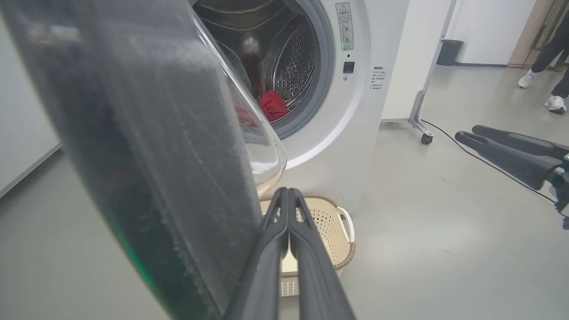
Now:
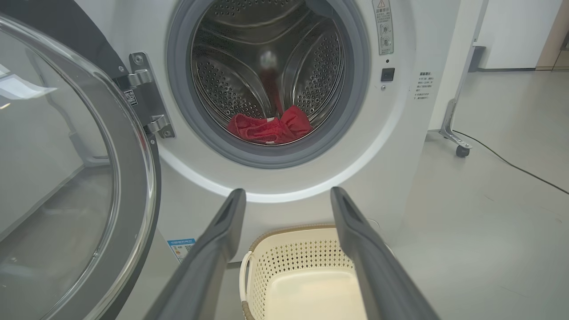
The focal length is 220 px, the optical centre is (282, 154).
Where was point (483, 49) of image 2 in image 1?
[461, 43]
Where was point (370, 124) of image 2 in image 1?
[334, 109]
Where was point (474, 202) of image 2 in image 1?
[430, 182]
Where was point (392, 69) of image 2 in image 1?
[352, 63]
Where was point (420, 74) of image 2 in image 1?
[375, 68]
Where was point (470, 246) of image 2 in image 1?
[419, 218]
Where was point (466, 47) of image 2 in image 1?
[435, 43]
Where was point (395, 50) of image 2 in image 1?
[355, 46]
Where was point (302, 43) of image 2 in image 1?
[283, 32]
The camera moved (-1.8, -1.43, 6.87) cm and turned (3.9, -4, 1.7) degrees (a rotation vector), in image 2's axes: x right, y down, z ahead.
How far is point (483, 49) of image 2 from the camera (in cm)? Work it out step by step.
In image 1: (461, 43)
Lens distortion: too large to triangulate
Estimated depth ≈ 240.7 cm
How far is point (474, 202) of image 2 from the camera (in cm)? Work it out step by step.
In image 1: (430, 182)
Lens distortion: too large to triangulate
Estimated depth ≈ 70.4 cm
